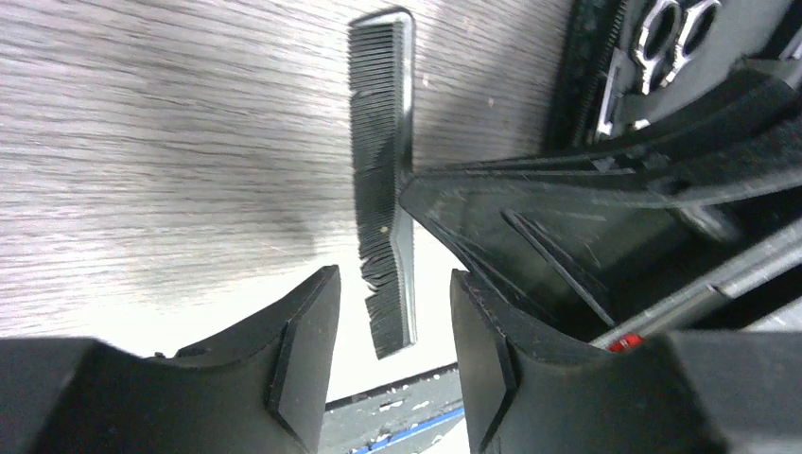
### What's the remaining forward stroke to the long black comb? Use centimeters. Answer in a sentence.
To be level with the long black comb, the gripper must still advance 4.1 centimeters.

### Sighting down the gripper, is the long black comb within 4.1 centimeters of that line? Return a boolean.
false

